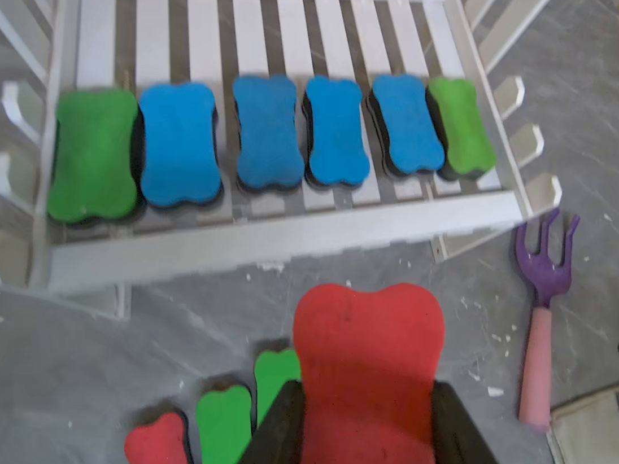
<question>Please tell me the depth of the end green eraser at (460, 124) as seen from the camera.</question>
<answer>0.261 m</answer>
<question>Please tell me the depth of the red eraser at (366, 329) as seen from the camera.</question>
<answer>0.093 m</answer>
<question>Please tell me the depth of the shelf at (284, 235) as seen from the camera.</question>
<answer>0.215 m</answer>
